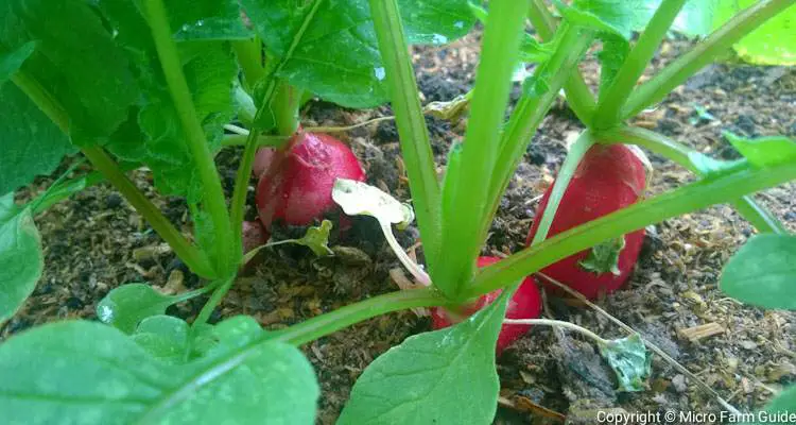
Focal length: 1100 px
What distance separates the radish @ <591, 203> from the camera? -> 29.2 centimeters.
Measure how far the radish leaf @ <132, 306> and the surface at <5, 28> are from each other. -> 7.3 centimeters.
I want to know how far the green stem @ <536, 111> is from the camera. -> 27.4 centimeters.
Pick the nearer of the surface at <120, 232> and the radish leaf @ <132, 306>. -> The radish leaf @ <132, 306>.
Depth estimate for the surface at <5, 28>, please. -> 26.2 centimeters.
